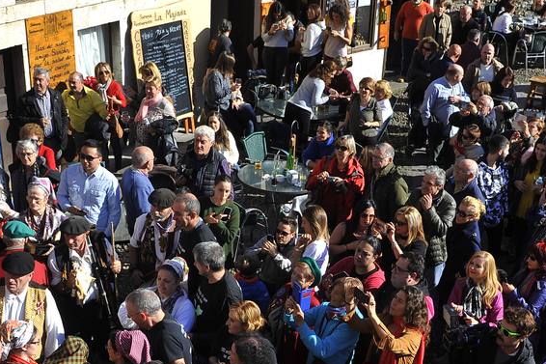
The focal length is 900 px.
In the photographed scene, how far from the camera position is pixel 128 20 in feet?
47.8

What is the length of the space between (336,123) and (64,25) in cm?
411

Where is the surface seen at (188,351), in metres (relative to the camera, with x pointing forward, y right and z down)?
(6.08, -0.57, 1.16)

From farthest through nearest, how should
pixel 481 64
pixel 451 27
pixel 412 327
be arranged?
pixel 451 27 > pixel 481 64 > pixel 412 327

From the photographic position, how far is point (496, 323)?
20.7ft

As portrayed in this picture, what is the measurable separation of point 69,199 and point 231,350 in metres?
3.45

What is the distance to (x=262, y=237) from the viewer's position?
30.2 ft

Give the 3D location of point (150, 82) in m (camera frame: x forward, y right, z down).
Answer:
(12.02, -1.56, -1.27)

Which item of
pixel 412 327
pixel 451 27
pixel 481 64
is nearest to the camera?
pixel 412 327

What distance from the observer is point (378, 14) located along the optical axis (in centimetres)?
1958

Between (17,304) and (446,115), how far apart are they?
25.0 ft

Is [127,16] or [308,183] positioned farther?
[127,16]

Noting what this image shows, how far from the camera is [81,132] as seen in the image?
477 inches

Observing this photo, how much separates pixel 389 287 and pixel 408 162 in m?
6.93

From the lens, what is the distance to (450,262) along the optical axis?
27.0 feet

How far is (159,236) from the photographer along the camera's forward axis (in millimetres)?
7719

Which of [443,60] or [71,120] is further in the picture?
[443,60]

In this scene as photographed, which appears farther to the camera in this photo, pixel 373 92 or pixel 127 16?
pixel 127 16

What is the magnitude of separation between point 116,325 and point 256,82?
859 centimetres

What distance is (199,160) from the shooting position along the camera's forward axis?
920 cm

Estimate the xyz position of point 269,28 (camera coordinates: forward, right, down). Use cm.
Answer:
(1632, -3, -269)

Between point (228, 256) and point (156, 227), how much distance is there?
32.2 inches

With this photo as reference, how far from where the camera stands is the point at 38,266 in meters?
6.83
